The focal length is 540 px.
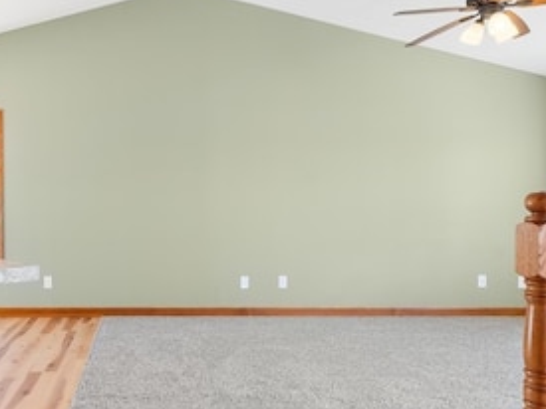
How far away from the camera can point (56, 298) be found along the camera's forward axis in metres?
4.98

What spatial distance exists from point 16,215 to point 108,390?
270 centimetres

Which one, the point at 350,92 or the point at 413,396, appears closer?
the point at 413,396

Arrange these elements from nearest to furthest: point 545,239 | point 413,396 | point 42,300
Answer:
point 545,239 → point 413,396 → point 42,300

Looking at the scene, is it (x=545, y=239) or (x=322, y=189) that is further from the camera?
(x=322, y=189)

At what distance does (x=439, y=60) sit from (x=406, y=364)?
3.37 m

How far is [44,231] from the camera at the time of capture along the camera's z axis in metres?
4.98

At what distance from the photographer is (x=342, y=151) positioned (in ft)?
19.0

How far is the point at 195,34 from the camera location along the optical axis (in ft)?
17.8

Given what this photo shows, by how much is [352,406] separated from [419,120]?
3.70 m

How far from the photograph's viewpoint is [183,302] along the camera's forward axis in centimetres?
533

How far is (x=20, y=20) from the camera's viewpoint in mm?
4794

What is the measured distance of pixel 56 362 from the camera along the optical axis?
3441mm

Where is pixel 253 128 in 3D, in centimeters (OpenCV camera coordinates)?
(-26, -77, 558)

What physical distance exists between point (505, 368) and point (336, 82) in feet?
10.0

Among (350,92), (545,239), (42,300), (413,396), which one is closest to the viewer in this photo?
(545,239)

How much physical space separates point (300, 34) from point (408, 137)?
151 centimetres

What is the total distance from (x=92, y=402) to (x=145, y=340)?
1.46 meters

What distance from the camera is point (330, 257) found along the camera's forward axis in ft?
18.8

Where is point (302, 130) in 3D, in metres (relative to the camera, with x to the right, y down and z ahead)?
(0.23, -0.75, 5.70)

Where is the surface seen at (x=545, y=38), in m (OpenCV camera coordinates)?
(2.20, -1.42, 5.39)

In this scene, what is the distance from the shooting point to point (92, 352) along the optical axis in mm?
3726

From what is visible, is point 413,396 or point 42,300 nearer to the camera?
point 413,396
